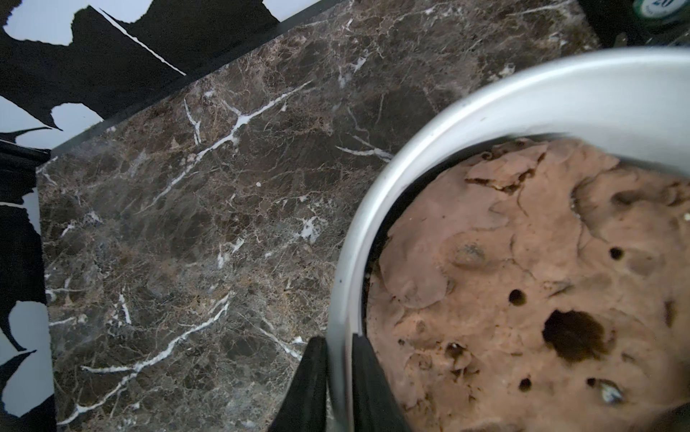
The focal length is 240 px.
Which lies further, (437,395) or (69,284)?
(69,284)

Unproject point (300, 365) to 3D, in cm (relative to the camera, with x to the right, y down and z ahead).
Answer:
(-1.2, 4.6, 7.7)

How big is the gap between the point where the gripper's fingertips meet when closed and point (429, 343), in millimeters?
42

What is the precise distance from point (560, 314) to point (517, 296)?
0.061 ft

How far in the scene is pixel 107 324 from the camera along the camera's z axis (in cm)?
31.4

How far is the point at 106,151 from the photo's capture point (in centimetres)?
36.2

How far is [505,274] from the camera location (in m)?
0.103

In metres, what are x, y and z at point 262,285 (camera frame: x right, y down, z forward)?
(-0.089, 0.082, 0.280)

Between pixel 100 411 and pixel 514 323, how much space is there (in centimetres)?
45.7

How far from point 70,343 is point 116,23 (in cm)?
38.8

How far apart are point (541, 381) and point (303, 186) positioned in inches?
9.62

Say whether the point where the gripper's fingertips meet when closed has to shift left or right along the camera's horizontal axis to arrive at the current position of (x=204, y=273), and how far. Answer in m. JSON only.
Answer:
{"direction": "left", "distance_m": 0.165}

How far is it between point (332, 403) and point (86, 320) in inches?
16.50

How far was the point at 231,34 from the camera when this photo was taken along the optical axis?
0.345 m

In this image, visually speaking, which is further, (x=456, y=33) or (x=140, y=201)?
(x=140, y=201)

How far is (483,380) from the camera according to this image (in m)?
0.101

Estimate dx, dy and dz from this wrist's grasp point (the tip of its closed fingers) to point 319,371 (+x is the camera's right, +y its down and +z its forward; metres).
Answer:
(-0.006, -0.005, -0.022)

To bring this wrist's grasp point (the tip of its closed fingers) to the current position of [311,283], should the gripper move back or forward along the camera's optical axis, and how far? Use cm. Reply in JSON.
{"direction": "forward", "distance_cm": 17.4}

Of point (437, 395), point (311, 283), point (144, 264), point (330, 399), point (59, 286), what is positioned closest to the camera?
point (330, 399)

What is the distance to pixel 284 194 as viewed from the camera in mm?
291

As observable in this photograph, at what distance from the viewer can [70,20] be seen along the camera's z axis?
0.274 metres

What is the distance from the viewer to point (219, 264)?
0.294m

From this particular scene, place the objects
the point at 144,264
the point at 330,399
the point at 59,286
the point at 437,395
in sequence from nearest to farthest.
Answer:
1. the point at 330,399
2. the point at 437,395
3. the point at 144,264
4. the point at 59,286

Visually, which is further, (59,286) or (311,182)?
(59,286)

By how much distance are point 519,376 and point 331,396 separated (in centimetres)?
7.9

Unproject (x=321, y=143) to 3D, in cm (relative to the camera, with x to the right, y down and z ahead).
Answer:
(-2.1, -7.5, 29.2)

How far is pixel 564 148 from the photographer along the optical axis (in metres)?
0.107
